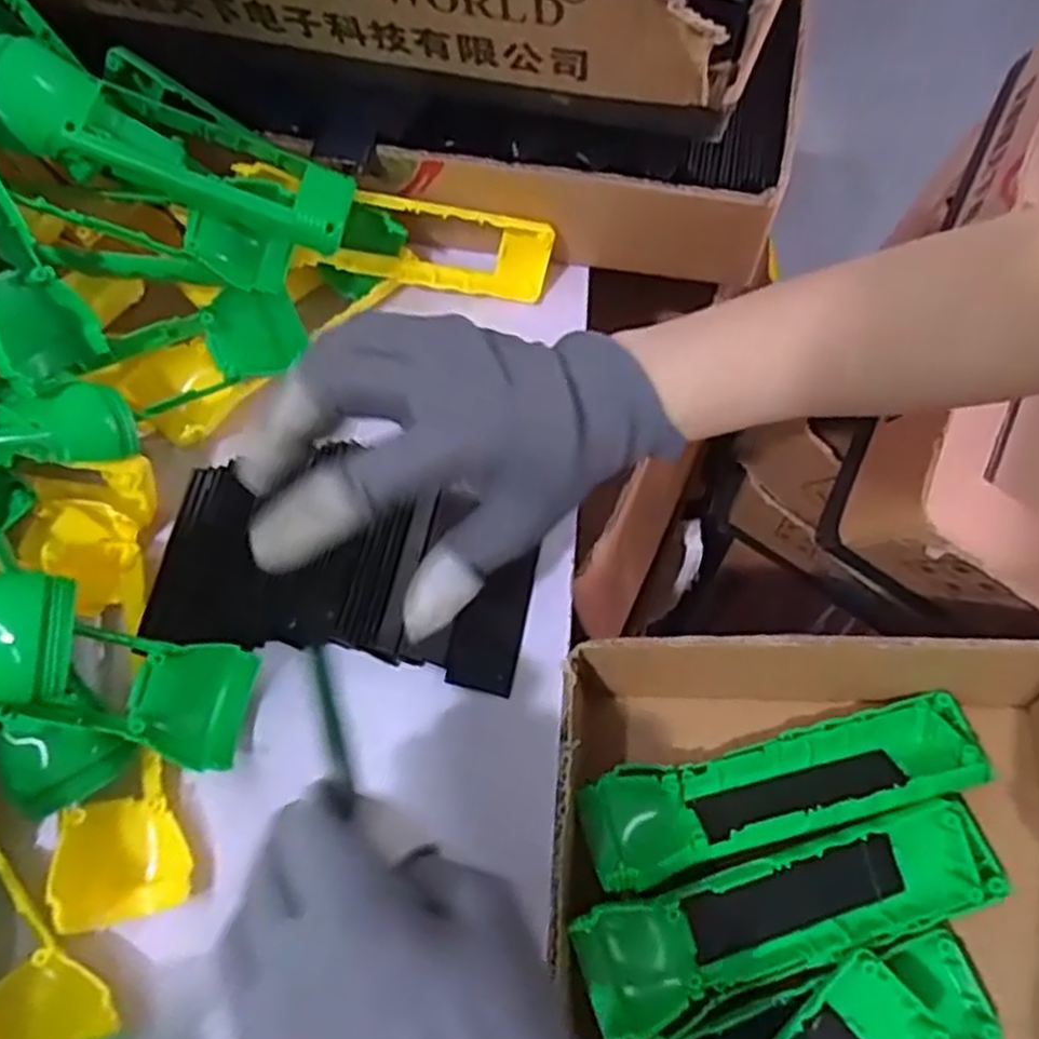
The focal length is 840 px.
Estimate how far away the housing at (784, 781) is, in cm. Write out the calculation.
Opposite edges: (585, 844), (968, 724)
Actual size ≈ 16.9 cm
Size in pixels = √((968 - 585)² + (844 - 724)²) = 401 px
Distance = focal length · actual size / size in pixels = 840 · 16.9 / 401 = 35.4 cm
